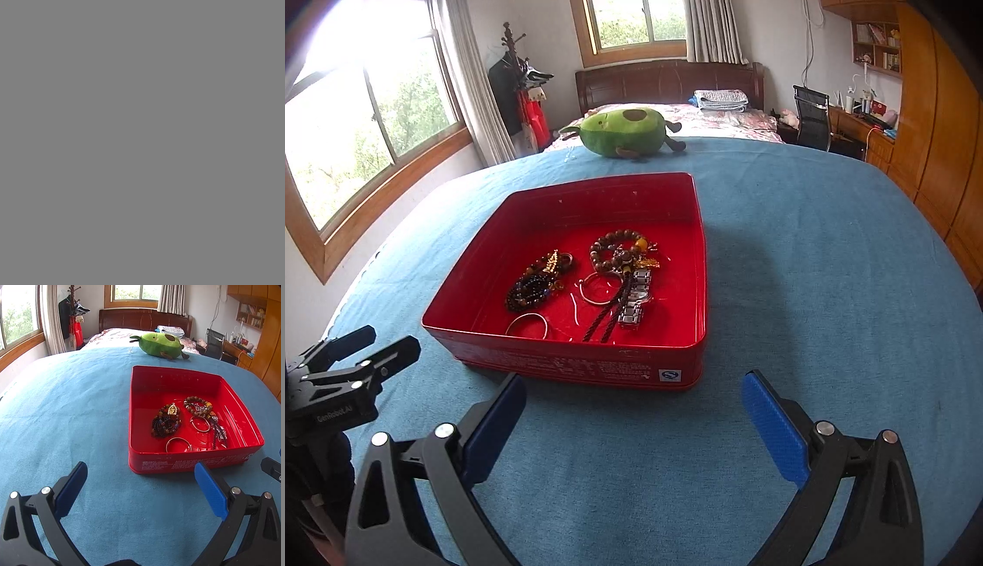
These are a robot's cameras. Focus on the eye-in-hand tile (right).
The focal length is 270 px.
In the real scene, the bed located at column 678, row 116 and the black chair located at column 813, row 117 are separated by 1130 mm, point to point.
From point column 621, row 171 to the green avocado plush toy located at column 625, row 129 it is 94 mm.
From the viewpoint of this photo, the bed located at column 678, row 116 is 1763 mm away.
Comparing the coat rack located at column 515, row 82 with the green avocado plush toy located at column 625, row 129, the object at greater depth is the coat rack.
Measured in 3D, the distance from point column 517, row 311 to the coat rack located at column 515, row 82 is 2385 mm.
The black chair located at column 813, row 117 sits 1394 mm from the camera.
In the real scene, point column 774, row 216 and point column 575, row 148 are separated by 536 mm, point to point.
